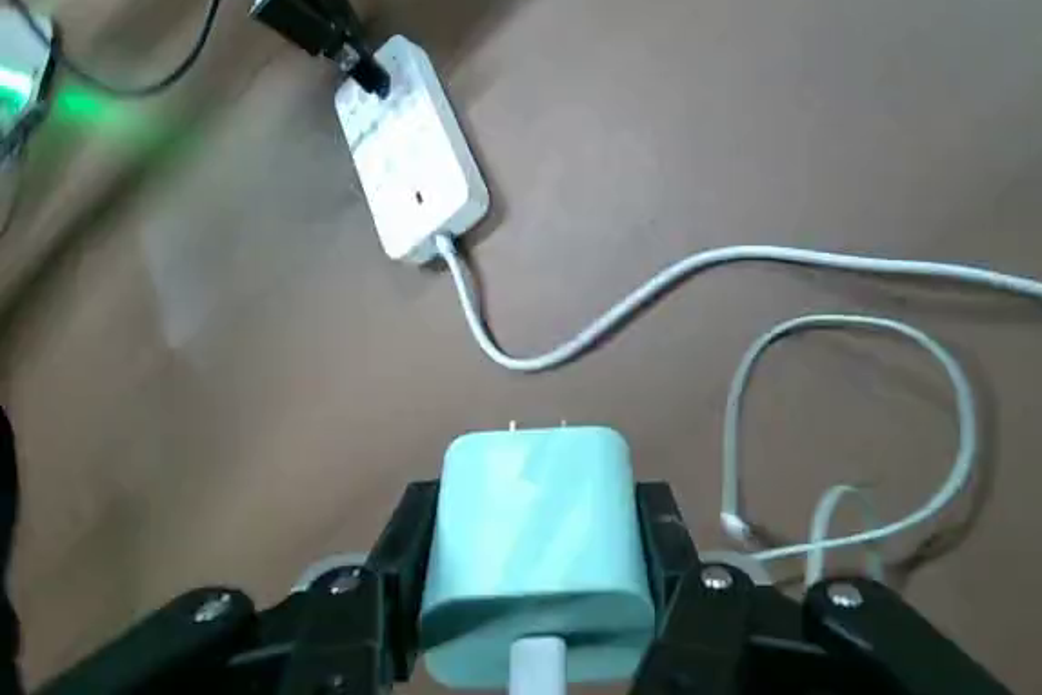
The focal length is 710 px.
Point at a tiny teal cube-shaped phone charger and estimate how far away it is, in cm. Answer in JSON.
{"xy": [535, 555], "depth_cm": 12.2}
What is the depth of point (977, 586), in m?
0.329
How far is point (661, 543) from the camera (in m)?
0.120
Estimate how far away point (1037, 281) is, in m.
0.341
